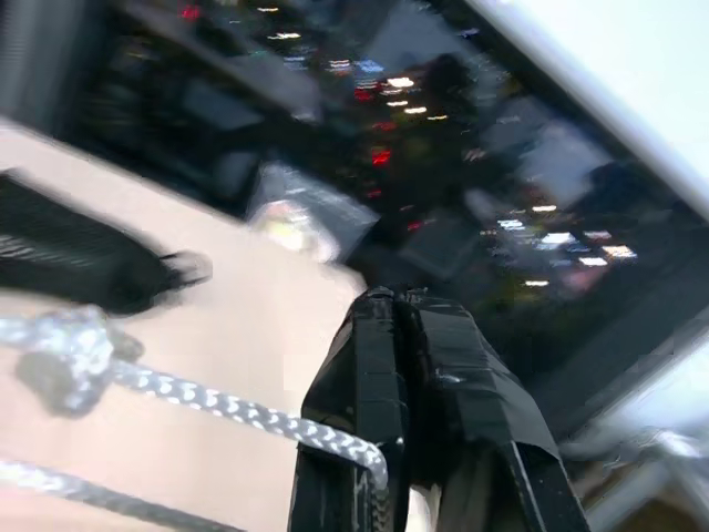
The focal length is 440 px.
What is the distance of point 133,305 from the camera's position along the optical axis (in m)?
0.38

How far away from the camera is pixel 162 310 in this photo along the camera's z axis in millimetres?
405

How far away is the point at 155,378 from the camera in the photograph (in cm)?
6.4

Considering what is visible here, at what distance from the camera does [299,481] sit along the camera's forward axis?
5.4 centimetres

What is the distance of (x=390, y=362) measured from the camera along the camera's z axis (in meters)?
0.06

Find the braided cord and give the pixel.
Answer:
(223, 409)

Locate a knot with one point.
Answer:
(67, 347)

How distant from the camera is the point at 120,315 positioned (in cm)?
37.1

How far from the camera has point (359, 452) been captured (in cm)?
5.5

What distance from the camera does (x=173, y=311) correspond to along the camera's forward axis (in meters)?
0.41
